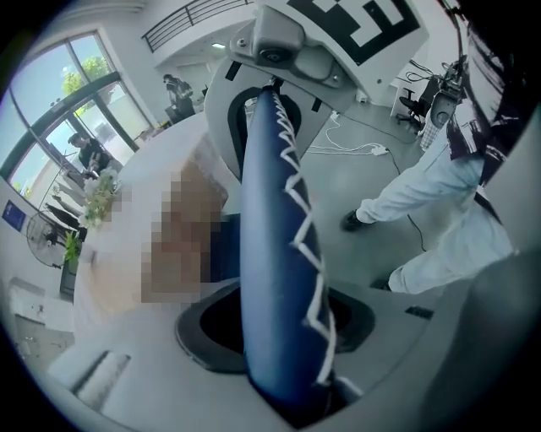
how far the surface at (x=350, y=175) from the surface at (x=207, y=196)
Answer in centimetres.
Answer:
approx 112.6 centimetres
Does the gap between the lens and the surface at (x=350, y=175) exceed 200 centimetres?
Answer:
No
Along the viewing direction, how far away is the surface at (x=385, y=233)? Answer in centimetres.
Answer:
I'd say 71.4 centimetres.
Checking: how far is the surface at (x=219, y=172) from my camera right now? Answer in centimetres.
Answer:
Approximately 32.4 centimetres.
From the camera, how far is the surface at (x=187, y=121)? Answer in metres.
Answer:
The depth is 0.410 metres.
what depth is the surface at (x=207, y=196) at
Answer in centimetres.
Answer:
Approximately 26.7 centimetres.
